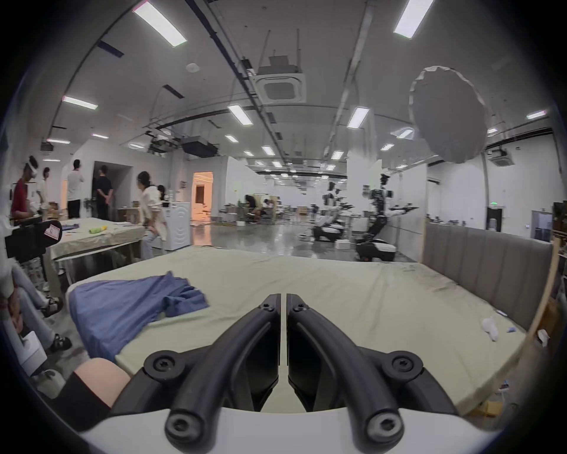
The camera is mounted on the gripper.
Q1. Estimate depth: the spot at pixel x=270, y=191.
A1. 8.57 m

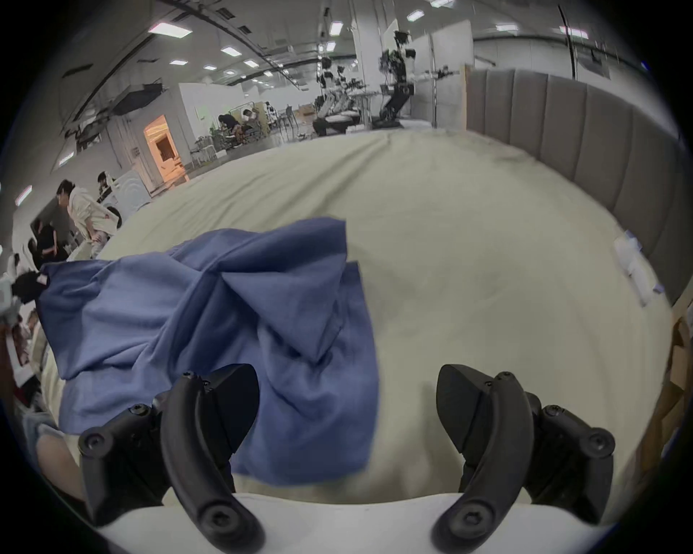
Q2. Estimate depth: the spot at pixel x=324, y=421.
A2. 0.09 m

